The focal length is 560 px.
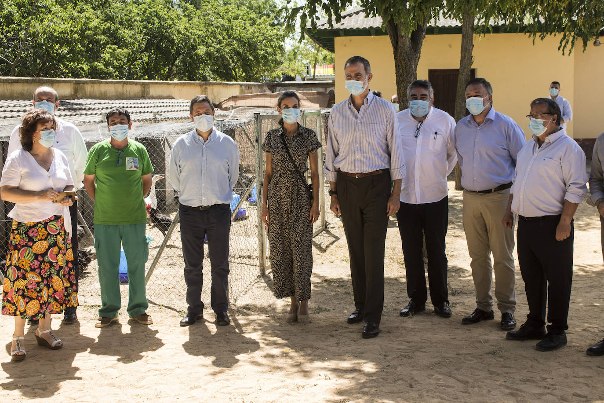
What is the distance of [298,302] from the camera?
5.14m

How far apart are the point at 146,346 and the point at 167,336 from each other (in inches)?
10.0

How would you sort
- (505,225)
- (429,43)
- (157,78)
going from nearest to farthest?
(505,225) < (429,43) < (157,78)

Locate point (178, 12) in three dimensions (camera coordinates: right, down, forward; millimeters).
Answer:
(-6419, -9794, 29203)

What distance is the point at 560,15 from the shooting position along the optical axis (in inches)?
347

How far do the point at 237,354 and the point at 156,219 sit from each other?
13.4ft

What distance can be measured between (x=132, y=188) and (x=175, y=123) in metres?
4.66

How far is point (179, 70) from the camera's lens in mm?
27812

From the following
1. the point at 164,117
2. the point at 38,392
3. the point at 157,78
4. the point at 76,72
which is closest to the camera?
the point at 38,392

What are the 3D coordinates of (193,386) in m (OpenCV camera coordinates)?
(-0.73, 1.25, 3.80)

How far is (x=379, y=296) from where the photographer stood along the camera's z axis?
461 cm

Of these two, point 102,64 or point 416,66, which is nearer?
point 416,66

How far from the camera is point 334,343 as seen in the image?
14.8 feet

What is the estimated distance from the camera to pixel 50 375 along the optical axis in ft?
13.1

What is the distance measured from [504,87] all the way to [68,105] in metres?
10.8

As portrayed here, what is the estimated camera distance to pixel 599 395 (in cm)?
341

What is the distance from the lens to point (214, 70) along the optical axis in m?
29.9

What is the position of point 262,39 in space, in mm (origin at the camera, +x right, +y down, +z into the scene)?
(-2187, -9005, 31297)

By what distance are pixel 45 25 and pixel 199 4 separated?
69.0 ft

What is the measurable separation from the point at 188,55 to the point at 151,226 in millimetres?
19886

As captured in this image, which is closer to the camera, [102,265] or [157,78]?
[102,265]

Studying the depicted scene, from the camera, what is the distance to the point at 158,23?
26.1m

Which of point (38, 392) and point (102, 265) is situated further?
point (102, 265)
